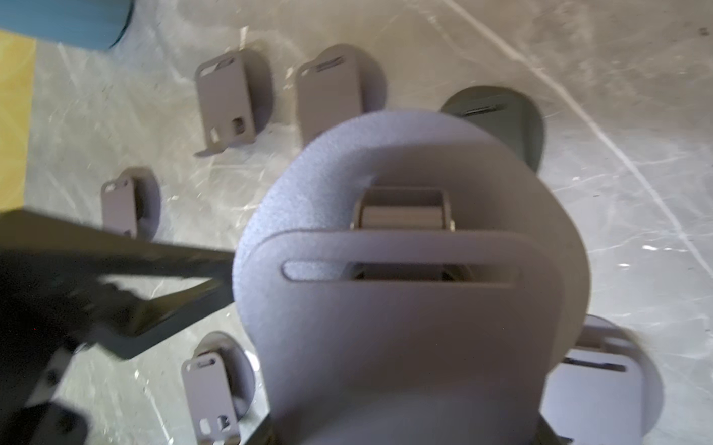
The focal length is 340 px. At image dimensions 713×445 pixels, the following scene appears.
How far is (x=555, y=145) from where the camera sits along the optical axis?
0.716ft

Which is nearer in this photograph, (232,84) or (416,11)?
(416,11)

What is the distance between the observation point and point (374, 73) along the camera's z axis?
0.281 meters

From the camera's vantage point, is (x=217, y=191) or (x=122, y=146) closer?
(x=217, y=191)

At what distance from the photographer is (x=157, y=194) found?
0.403 meters

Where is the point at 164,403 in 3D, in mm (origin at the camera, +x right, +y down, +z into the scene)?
(-207, 186, 402)

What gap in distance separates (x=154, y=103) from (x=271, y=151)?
0.562ft

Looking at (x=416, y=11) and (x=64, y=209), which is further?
(x=64, y=209)

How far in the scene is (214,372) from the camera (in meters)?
0.342

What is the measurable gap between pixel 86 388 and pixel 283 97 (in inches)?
16.83

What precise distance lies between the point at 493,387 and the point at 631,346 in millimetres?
207

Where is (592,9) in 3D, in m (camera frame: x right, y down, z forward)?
(0.156, -0.132, 0.208)

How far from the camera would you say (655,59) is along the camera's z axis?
19.2 centimetres

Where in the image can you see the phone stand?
(401,337)

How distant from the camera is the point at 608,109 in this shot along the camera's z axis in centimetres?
20.3

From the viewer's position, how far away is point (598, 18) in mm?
206

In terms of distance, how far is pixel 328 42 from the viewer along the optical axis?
0.990ft

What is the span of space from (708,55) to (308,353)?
27.2 centimetres
